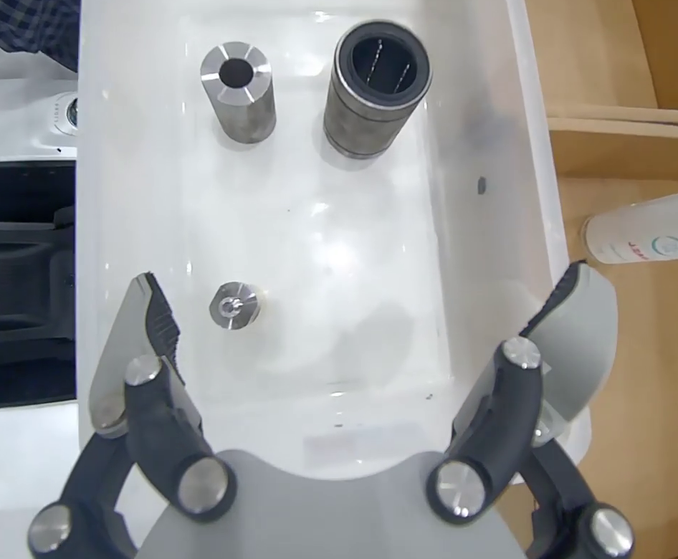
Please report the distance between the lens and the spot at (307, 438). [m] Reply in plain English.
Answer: From the viewpoint of this photo, the spot at (307, 438) is 0.228m away.
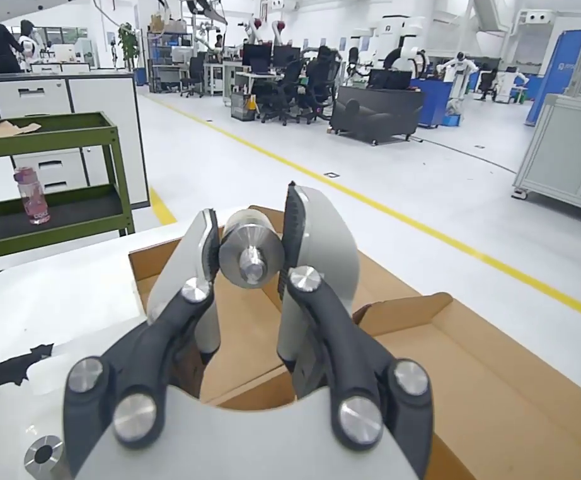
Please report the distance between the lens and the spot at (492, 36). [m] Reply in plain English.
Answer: From the viewpoint of this photo, the spot at (492, 36) is 6.834m away.
